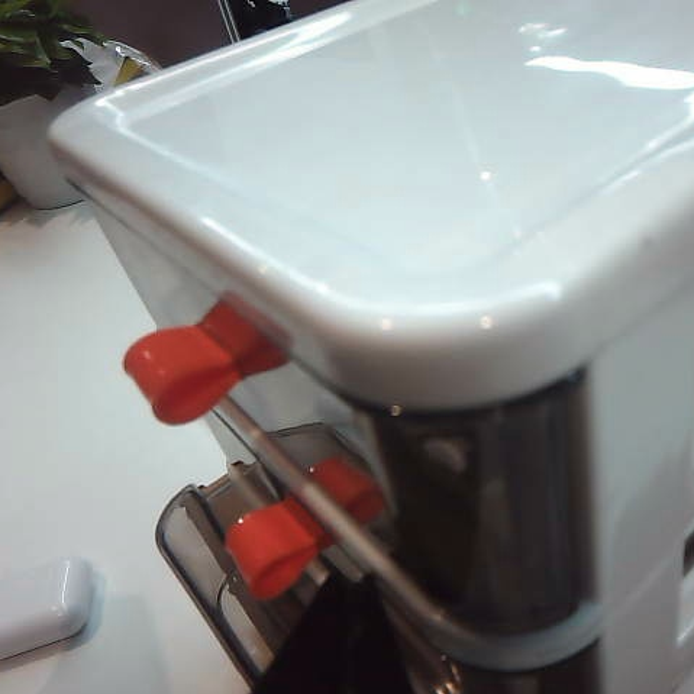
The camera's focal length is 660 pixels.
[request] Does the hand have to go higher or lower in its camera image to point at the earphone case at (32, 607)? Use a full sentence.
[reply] The gripper, to aim squarely at the earphone case at (32, 607), must move in the image down.
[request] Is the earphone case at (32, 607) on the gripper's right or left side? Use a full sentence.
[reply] To line up with the earphone case at (32, 607), the gripper must shift left.
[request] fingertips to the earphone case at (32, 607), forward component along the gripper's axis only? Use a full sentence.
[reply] The along-axis distance from the fingertips to the earphone case at (32, 607) works out to 14.4 cm.
